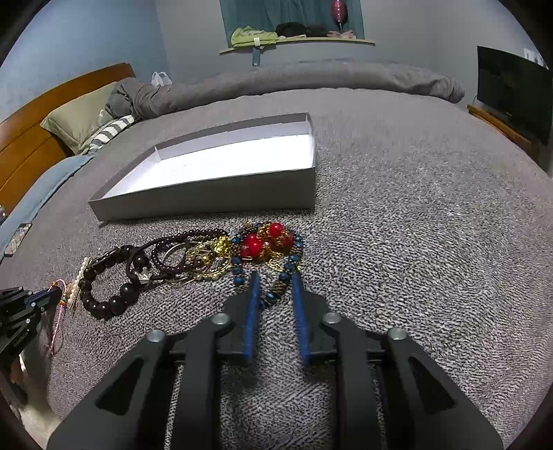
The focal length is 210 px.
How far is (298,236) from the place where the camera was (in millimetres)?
149

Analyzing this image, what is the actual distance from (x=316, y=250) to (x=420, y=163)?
18.6 centimetres

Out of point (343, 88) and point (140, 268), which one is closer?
point (140, 268)

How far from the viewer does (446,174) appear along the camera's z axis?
17.7 centimetres

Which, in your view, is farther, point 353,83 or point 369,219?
point 353,83

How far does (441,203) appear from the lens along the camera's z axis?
145 millimetres

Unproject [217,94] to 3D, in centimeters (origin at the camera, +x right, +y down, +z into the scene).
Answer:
(-23.1, -54.1, 72.8)

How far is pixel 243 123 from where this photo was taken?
309 millimetres

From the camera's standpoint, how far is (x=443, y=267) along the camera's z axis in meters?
0.11

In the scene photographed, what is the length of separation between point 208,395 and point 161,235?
168 mm

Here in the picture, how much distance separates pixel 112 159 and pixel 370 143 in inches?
26.79

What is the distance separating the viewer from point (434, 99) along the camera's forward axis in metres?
0.52

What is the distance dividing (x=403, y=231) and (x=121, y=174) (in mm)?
382

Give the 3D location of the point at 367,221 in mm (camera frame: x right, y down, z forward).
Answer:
(69, -4, 147)

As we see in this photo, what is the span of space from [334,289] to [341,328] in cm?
4.9

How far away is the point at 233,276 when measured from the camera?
0.13 m

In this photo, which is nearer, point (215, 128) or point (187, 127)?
point (215, 128)

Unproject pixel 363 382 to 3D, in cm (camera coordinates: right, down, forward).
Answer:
(2.5, 4.3, 4.4)

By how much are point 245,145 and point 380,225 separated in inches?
9.66

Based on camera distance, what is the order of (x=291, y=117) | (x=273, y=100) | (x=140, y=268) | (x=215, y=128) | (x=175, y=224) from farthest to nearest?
(x=273, y=100), (x=215, y=128), (x=291, y=117), (x=175, y=224), (x=140, y=268)

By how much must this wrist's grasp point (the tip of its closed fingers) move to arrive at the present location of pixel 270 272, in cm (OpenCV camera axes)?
(-0.3, -0.8, 0.2)

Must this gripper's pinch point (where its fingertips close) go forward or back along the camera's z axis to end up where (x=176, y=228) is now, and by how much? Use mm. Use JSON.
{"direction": "forward", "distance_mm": 54}

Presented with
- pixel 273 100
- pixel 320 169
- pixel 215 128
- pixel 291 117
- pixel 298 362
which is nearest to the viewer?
pixel 298 362

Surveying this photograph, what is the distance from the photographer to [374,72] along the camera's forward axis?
0.58 metres

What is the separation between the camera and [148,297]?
5.09 inches

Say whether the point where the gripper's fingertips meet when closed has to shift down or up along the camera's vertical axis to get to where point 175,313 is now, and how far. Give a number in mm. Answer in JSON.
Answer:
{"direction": "down", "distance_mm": 19}

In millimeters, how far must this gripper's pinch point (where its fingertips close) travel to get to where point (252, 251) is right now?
27
